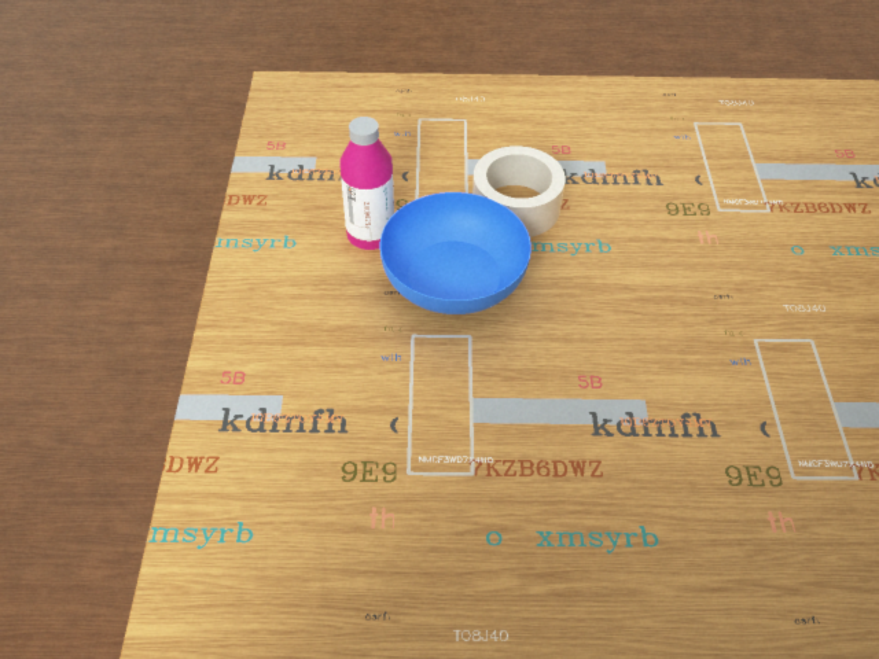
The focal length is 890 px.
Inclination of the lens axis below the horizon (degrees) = 51
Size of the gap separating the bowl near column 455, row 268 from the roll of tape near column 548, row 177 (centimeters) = 0.5
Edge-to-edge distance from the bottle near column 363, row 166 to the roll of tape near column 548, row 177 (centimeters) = 9.6
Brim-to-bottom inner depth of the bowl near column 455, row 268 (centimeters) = 4.8
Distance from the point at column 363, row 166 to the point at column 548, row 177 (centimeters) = 23.7
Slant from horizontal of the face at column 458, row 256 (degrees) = 0
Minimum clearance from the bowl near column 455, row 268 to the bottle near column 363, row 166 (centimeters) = 1.0
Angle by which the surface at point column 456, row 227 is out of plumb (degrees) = 49
